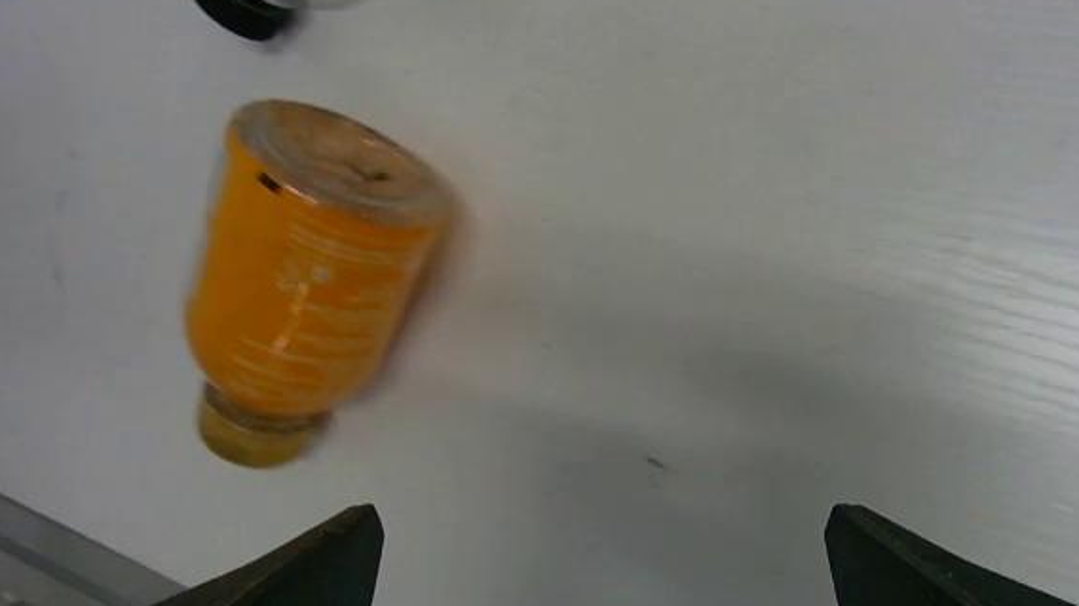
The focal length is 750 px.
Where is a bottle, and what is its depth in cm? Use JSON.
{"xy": [325, 228], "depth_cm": 20.0}
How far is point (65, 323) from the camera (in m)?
0.339
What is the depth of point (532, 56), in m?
0.243
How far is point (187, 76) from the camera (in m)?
0.300
